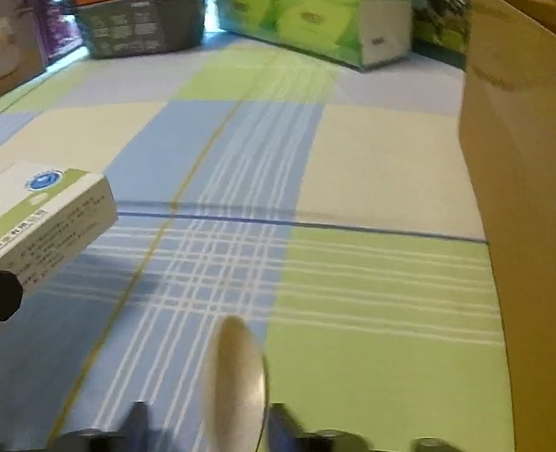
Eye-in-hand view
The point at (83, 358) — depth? Around 188 mm.
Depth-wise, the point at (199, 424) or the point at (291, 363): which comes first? The point at (199, 424) is closest.
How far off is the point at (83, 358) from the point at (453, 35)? Looks like 500 mm.
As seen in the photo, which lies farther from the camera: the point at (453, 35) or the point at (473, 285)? Farther: the point at (453, 35)
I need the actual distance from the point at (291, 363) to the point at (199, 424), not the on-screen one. Around 48 mm.
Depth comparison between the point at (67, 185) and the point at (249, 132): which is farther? The point at (249, 132) sits farther back.
